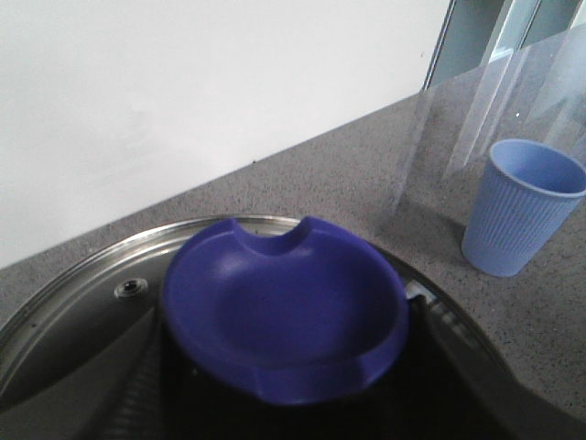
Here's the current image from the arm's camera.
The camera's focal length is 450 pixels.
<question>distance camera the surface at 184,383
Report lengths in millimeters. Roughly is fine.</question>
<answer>102mm or so.</answer>
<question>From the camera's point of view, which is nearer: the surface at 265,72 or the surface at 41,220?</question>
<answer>The surface at 41,220.</answer>
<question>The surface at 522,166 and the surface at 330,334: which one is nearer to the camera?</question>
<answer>Pretty sure it's the surface at 330,334.</answer>
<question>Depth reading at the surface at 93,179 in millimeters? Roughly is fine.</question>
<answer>I'd say 353mm.</answer>
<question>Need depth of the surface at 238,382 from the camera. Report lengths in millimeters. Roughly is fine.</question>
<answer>The depth is 89mm.</answer>
